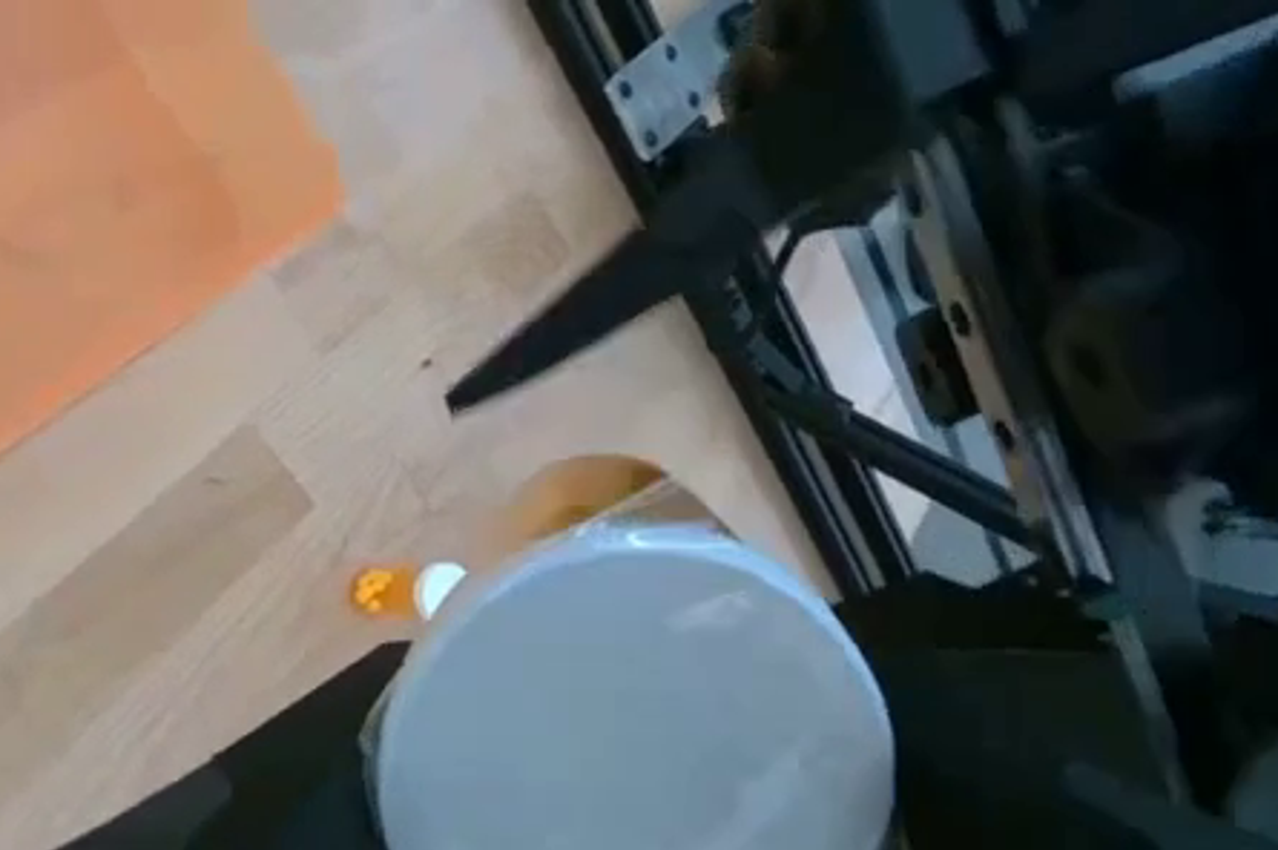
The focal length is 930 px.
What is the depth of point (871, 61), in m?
0.12
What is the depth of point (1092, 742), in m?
0.14
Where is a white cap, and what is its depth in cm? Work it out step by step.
Location: (627, 762)
Edges: (383, 836), (883, 695)
Span in pixels = √((883 − 383)² + (836 − 695)²) = 520 px
Physical span ≈ 4.6 cm
Depth = focal length × physical span / span in pixels = 930 × 4.6 / 520 = 8.2 cm
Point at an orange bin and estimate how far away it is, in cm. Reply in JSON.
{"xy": [35, 199], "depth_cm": 34.5}
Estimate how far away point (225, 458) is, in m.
0.39
